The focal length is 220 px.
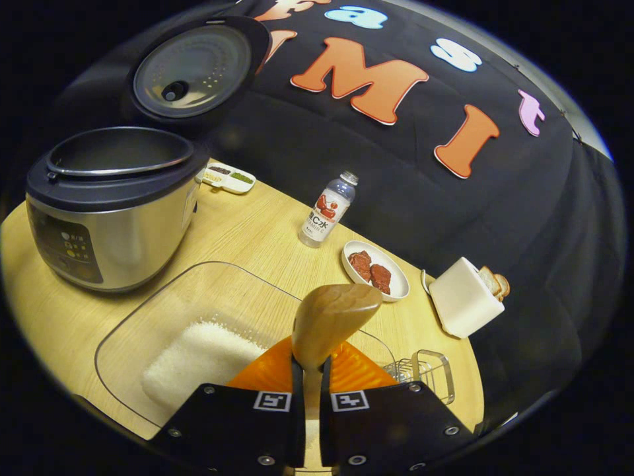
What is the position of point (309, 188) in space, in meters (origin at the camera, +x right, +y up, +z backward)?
(-0.023, 0.178, -0.659)

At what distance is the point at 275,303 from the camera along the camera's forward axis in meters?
0.282

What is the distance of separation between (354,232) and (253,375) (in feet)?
1.994

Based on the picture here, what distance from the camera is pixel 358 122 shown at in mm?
531

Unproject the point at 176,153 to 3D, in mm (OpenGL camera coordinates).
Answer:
(-176, 123, -204)

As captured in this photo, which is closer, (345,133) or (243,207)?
(243,207)

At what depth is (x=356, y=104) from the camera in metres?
0.499

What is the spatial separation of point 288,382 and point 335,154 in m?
0.634

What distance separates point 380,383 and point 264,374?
2.25 inches

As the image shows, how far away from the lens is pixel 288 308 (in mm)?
285

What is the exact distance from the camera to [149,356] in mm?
124

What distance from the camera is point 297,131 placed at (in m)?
0.573

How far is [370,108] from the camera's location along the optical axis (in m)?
0.498

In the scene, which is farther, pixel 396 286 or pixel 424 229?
pixel 424 229

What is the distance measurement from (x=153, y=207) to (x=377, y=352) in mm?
352

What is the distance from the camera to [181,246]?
0.915ft

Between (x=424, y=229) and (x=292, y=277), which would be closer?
(x=292, y=277)

